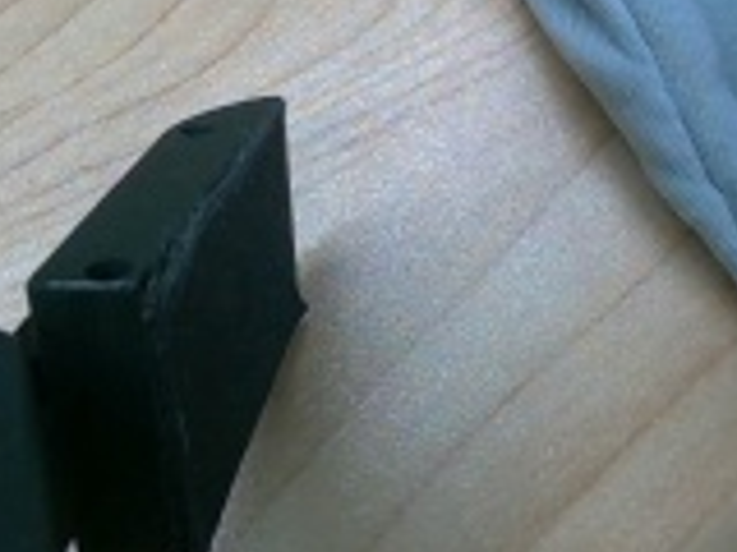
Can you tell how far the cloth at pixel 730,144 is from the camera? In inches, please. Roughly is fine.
4 inches

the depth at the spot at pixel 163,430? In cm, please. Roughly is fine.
7 centimetres

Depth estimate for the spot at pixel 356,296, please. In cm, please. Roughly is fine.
11 centimetres

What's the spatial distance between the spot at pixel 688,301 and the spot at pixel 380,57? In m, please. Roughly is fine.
0.05 metres

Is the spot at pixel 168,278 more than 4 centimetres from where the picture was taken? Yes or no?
yes

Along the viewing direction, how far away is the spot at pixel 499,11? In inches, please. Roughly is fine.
5 inches

